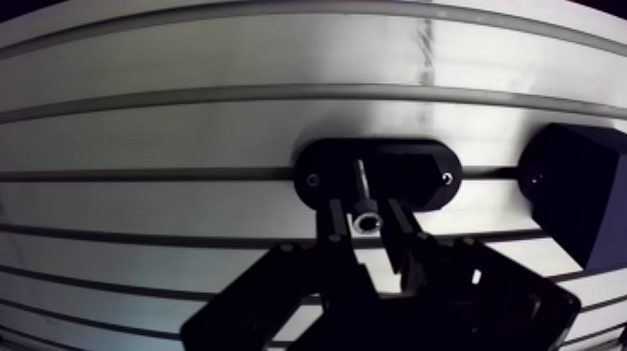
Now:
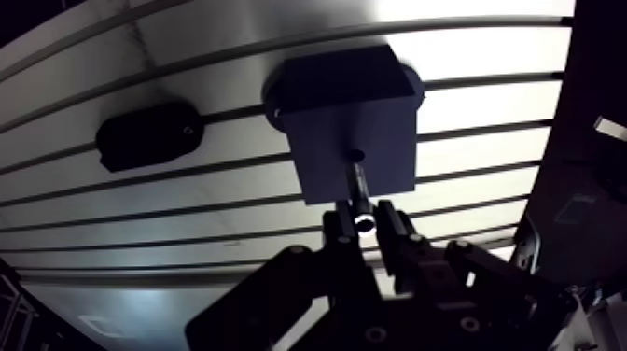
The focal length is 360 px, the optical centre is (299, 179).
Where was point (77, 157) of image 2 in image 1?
[226, 184]
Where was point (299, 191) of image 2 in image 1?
hidden
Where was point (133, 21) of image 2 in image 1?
[429, 20]
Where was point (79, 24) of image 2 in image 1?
out of view
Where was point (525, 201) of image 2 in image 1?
out of view
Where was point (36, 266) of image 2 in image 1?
[34, 332]
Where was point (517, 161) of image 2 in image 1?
out of view
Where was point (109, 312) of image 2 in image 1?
out of view
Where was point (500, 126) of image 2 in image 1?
out of view
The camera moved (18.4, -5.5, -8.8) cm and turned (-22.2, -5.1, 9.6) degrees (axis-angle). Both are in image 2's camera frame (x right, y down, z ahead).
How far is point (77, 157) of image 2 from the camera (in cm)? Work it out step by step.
Same point in image 1: (226, 184)
Lens distortion: too large to triangulate
Depth by eye ≈ 30.2 cm
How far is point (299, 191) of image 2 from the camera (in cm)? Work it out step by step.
Same point in image 1: hidden, so can't triangulate
Depth by eye ≈ 33.2 cm
